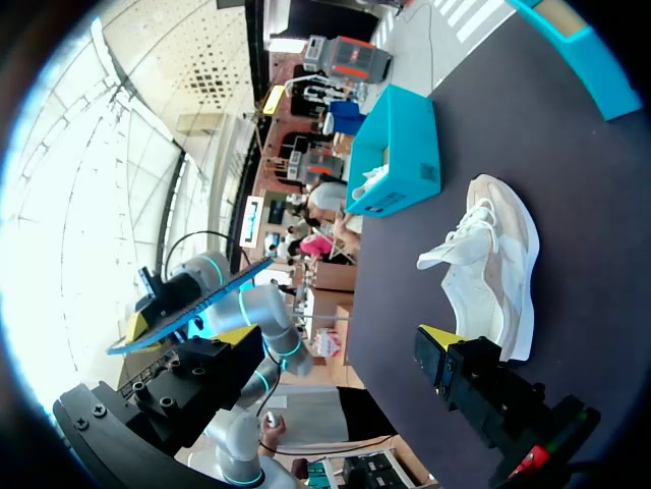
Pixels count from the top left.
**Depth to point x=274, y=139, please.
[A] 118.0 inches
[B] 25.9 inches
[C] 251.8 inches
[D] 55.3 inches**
C

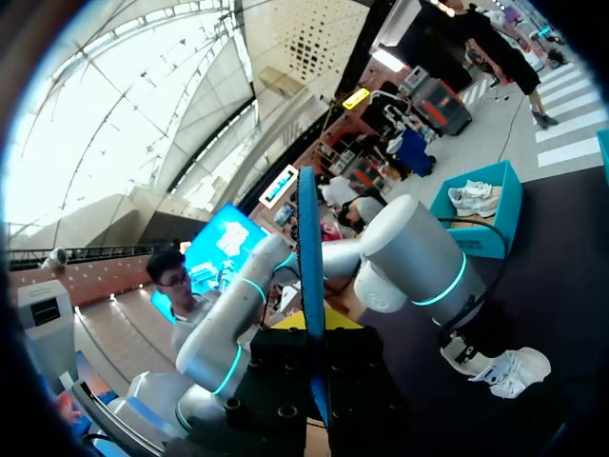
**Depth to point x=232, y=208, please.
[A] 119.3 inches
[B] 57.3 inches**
B

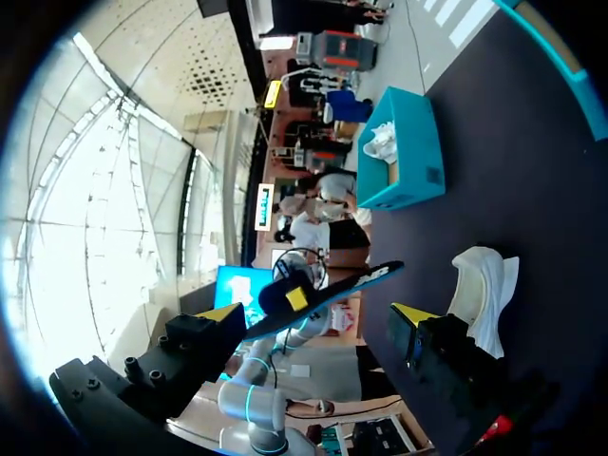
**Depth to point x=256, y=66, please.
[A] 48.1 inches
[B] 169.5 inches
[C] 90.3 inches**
B

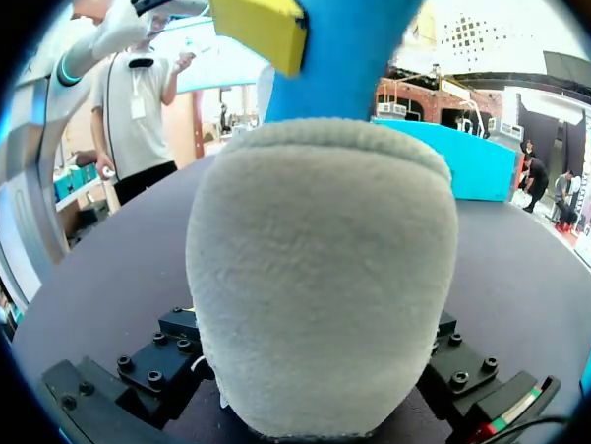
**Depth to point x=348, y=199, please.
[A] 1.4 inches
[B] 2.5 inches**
A

